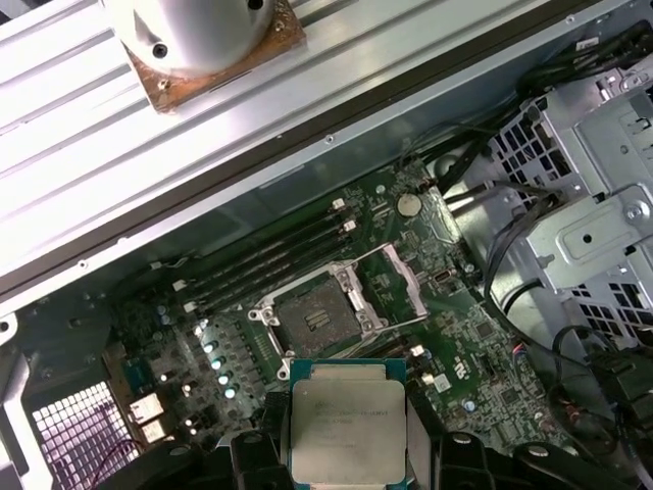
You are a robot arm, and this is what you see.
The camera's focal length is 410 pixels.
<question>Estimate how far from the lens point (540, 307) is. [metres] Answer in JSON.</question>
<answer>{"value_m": 0.354}</answer>
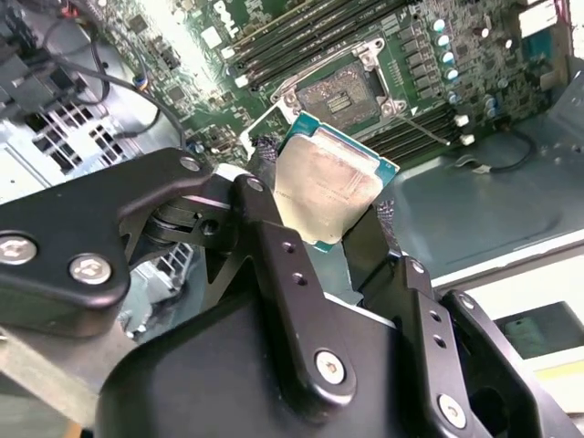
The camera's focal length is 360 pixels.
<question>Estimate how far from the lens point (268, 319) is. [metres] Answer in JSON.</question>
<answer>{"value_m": 0.072}</answer>
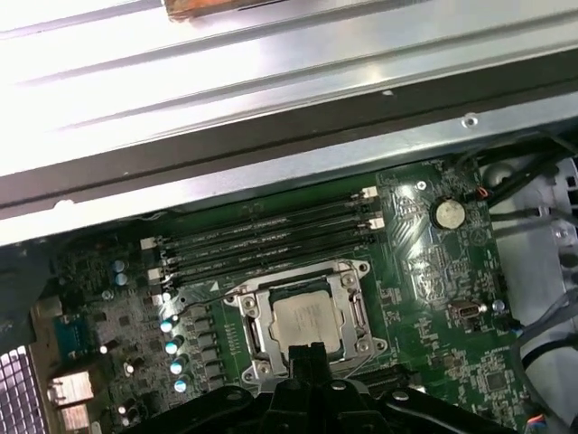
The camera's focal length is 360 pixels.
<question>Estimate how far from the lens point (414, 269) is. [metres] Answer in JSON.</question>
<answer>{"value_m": 0.249}</answer>
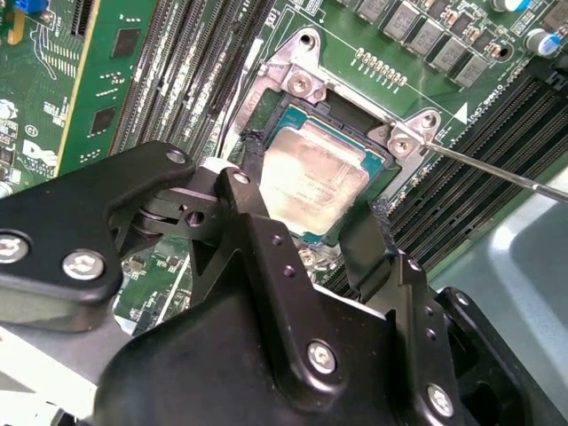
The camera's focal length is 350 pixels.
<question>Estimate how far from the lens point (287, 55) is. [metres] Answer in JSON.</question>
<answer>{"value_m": 0.124}</answer>
